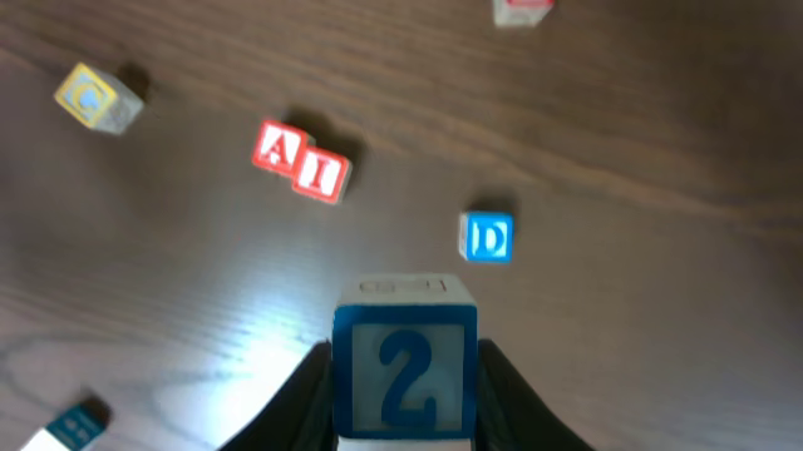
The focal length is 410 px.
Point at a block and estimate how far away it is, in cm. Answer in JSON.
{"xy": [405, 313], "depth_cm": 8.0}
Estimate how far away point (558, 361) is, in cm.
30.4
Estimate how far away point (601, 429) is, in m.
0.31
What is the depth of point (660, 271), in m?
0.30
